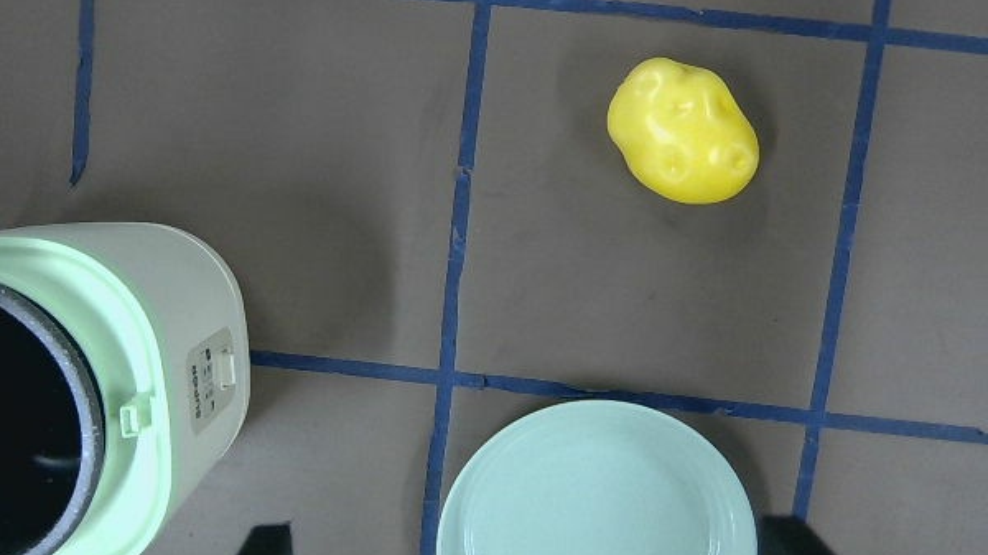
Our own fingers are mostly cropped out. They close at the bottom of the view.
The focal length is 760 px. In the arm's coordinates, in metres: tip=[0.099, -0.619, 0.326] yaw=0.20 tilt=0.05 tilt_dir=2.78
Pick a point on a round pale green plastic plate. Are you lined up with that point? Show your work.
Round pale green plastic plate: at (598, 536)
Going straight down, the gripper lands at: (509, 318)
Gap right in the image ≈ 0.056 m
Gap up in the image ≈ -0.143 m
Image right, in the arm's axes = (cos(yaw), sin(yaw)) = (cos(0.20), sin(0.20)) = (0.980, 0.199)
Image up, in the arm's axes = (-sin(yaw), cos(yaw)) = (-0.199, 0.980)
Move = gap right × image right + gap up × image up = 0.056 × (0.980, 0.199) + (-0.143) × (-0.199, 0.980) = (0.083, -0.129) m
Goal = tip + move = (0.099, -0.619) + (0.083, -0.129) = (0.182, -0.748) m
Distance to move = √(0.083² + (-0.129)²) = 0.153 m
Lined up (within 0.02 m)? 0.153 ≥ 0.02, so no
